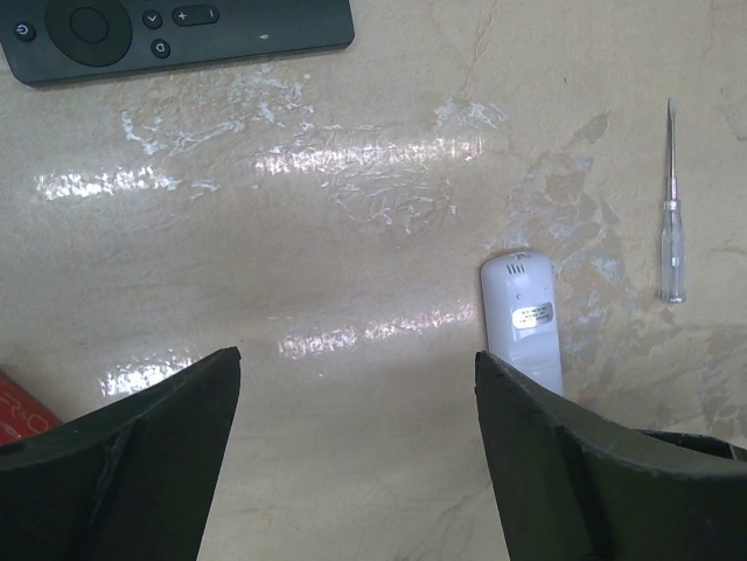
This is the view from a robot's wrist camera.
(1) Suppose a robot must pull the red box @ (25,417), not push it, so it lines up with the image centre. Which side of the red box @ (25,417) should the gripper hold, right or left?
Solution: right
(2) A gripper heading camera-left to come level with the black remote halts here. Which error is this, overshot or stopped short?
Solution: stopped short
